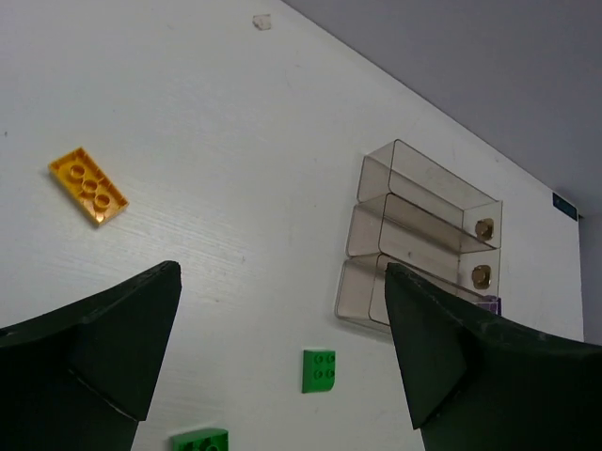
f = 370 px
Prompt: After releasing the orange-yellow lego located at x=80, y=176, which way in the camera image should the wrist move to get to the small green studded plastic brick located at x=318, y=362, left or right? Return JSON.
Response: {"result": "right"}

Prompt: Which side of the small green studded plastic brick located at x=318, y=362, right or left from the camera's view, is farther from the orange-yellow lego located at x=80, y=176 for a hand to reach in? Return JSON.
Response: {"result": "right"}

